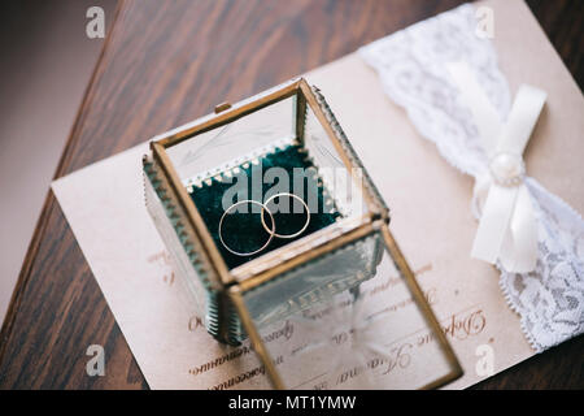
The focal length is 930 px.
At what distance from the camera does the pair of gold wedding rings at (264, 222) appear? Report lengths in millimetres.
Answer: Around 328 mm.
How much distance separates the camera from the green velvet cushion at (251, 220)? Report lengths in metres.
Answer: The green velvet cushion at (251, 220) sits about 0.327 m away.
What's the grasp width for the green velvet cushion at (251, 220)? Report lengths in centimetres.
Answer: That'd be about 4.2 cm.
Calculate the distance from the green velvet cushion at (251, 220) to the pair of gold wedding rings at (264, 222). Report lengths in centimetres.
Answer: Around 0.5 cm.
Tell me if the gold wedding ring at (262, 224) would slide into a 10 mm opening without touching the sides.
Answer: Nope
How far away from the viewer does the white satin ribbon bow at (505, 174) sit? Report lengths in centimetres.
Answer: It's 35.8 cm away.
